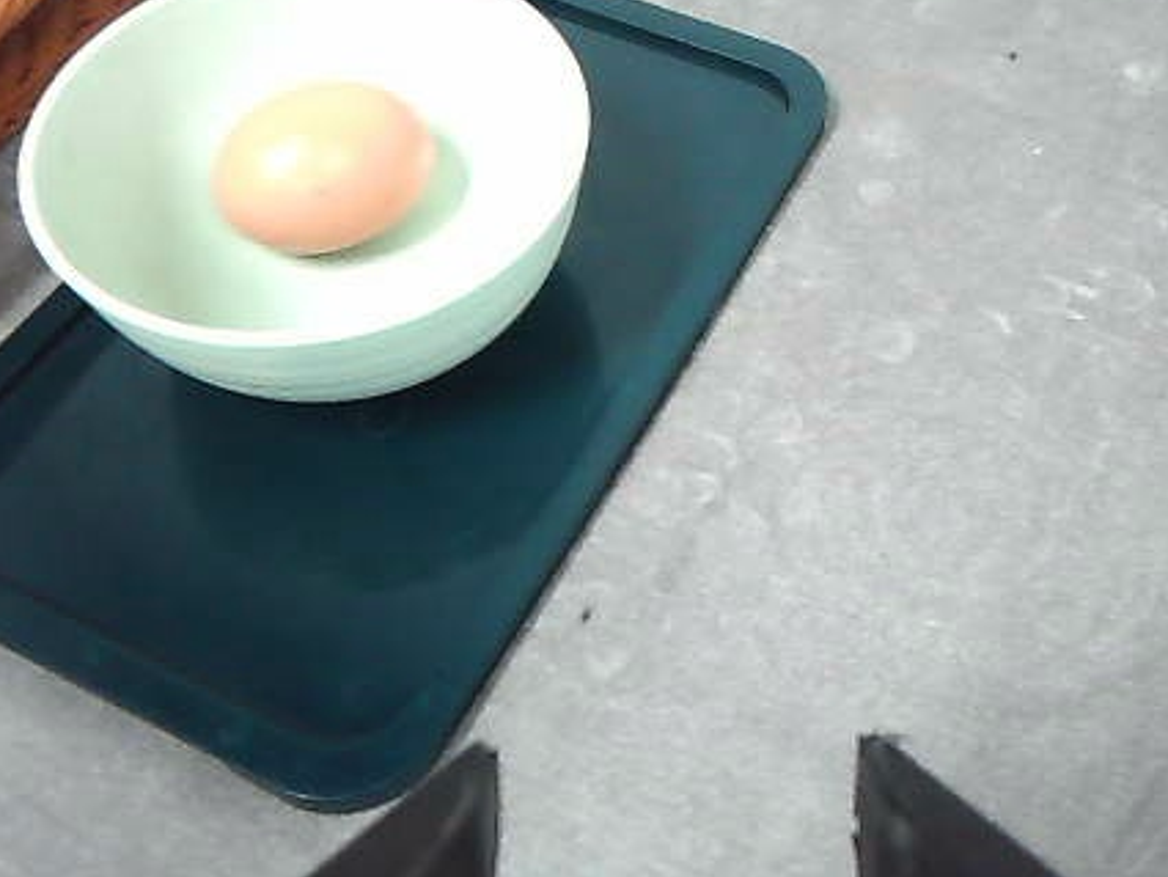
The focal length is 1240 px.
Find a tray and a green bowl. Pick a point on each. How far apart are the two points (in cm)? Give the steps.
Tray: pixel (298, 584), depth ≈ 30.0 cm
Green bowl: pixel (512, 100), depth ≈ 32.7 cm
Difference across the image ≈ 13.4 cm
Depth difference = 32.7 - 30.0 = 2.7 cm
Distance = sqrt(difference across the image^2 + depth difference^2) = sqrt(13.4^2 + 2.7^2) = 13.7 cm
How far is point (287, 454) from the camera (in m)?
0.320
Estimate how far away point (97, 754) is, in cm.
28.1
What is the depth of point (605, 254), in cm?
35.7
